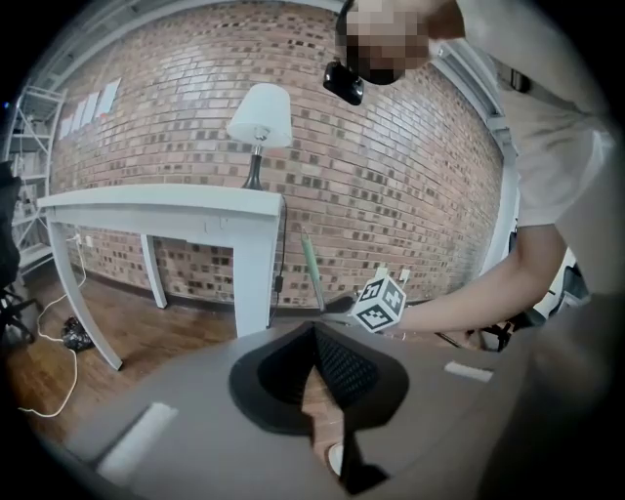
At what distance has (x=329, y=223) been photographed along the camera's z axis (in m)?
0.815

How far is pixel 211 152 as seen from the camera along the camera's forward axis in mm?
578

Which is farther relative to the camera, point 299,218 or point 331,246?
point 331,246

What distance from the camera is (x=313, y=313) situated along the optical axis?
100.0 cm

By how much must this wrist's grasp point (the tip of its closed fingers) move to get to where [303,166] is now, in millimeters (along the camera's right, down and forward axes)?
(-46, -464, 578)

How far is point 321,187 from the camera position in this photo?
0.740 metres

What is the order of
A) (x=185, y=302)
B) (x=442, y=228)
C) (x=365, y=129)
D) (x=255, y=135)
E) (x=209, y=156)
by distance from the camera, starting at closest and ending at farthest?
(x=255, y=135)
(x=209, y=156)
(x=365, y=129)
(x=185, y=302)
(x=442, y=228)

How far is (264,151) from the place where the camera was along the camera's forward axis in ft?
2.072

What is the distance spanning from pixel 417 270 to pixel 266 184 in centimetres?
131.8

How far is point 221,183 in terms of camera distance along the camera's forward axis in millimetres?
642

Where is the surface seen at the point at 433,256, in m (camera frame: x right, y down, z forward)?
(1.086, 0.079, 1.085)

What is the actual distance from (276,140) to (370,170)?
22.76 inches

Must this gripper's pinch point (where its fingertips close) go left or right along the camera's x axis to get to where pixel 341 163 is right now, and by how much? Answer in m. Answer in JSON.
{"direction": "right", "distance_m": 0.155}

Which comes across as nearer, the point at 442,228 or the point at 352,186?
the point at 352,186

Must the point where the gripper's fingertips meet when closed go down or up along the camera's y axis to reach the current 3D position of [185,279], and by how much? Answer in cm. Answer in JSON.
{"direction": "down", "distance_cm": 15.0}

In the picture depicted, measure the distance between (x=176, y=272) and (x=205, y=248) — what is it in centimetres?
29.2

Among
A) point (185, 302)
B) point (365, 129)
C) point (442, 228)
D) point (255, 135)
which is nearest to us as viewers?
point (255, 135)

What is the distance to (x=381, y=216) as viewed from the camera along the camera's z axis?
859 millimetres

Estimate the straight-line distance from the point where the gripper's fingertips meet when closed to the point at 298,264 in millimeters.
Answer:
763

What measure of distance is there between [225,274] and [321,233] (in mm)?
614

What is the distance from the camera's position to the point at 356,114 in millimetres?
628

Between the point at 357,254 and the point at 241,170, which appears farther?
the point at 357,254

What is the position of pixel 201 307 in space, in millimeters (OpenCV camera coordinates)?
(-711, 390, 792)

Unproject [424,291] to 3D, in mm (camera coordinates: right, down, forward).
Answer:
(1131, 440, 1221)

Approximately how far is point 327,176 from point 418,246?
0.887 meters

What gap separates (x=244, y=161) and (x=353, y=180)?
576 millimetres

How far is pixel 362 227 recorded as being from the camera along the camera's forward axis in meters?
0.860
